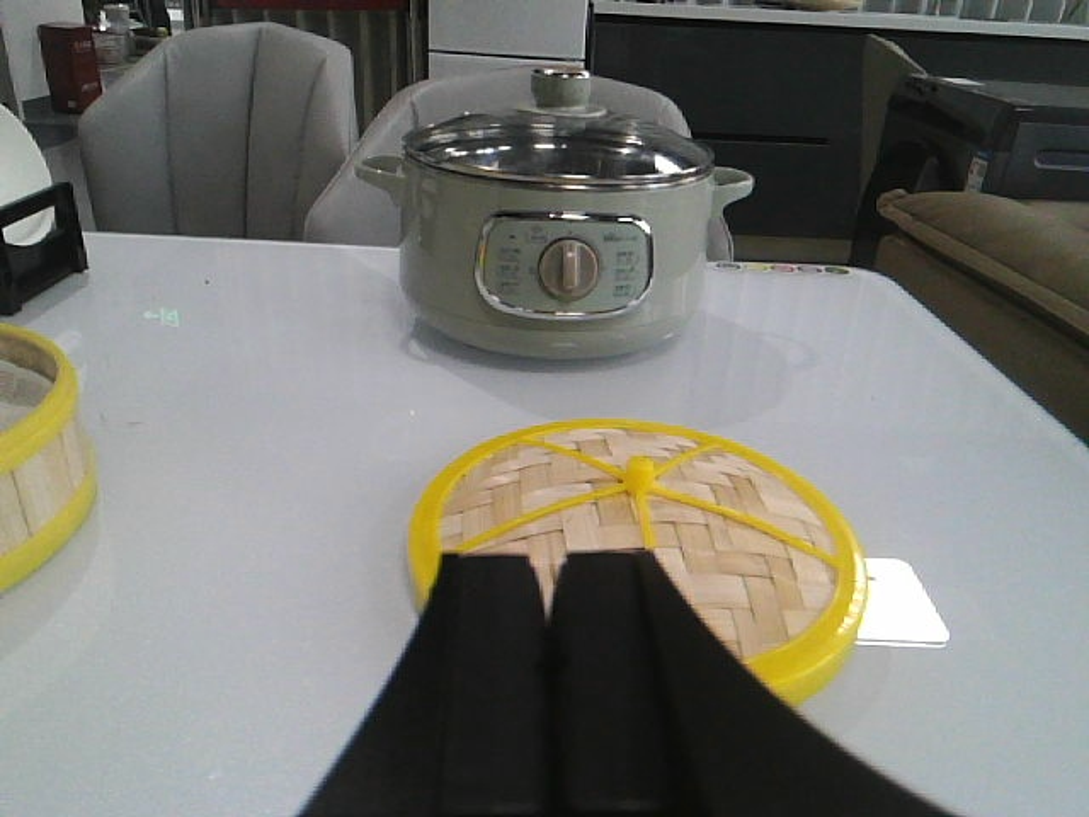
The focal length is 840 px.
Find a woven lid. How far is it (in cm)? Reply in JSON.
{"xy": [751, 543], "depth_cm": 38.5}
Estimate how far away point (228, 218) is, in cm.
151.7
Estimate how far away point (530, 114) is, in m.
0.627
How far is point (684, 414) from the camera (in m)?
0.573
